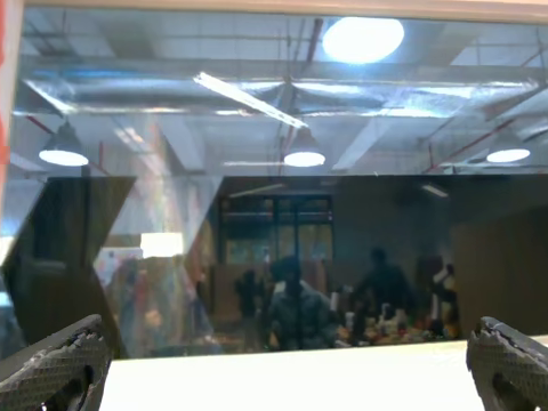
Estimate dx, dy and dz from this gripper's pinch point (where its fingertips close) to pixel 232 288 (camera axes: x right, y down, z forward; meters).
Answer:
(-0.102, 0.166, 0.803)

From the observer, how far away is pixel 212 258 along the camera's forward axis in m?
0.910

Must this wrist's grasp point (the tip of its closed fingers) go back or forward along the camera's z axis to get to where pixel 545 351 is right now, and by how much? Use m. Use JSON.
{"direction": "back", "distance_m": 0.025}

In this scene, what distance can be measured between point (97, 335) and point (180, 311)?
0.828 meters

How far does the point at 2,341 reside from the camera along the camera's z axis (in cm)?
83.0

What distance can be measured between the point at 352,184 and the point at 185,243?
0.454 m

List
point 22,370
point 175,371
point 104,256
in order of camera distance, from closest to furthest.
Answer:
1. point 22,370
2. point 175,371
3. point 104,256

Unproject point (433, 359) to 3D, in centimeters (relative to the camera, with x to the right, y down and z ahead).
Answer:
(37.4, 36.0, 85.1)

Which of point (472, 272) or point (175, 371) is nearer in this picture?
point (175, 371)

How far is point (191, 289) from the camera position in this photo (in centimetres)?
89.0

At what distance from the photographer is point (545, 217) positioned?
39.76 inches

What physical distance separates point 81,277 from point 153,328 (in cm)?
20.5

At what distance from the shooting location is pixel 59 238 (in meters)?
0.890

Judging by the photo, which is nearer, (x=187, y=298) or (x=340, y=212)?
(x=187, y=298)

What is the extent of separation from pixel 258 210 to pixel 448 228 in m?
0.510

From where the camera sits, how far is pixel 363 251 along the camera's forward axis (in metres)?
0.945

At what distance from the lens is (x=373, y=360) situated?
84.8 centimetres

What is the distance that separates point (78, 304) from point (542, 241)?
3.970 feet

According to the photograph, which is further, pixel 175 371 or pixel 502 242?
pixel 502 242

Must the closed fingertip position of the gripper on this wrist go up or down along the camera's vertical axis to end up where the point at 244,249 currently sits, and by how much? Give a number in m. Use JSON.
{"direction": "down", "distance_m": 0.075}

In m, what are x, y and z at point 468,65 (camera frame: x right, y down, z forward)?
(1.074, -0.772, 1.995)

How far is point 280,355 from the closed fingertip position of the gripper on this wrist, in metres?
0.816

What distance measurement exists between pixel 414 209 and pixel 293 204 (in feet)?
1.075

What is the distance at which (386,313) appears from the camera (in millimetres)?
917

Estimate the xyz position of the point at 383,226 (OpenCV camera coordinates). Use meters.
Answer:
(0.286, 0.055, 0.964)

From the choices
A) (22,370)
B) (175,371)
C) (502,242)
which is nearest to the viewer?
(22,370)

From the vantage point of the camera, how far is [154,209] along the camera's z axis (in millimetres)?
923
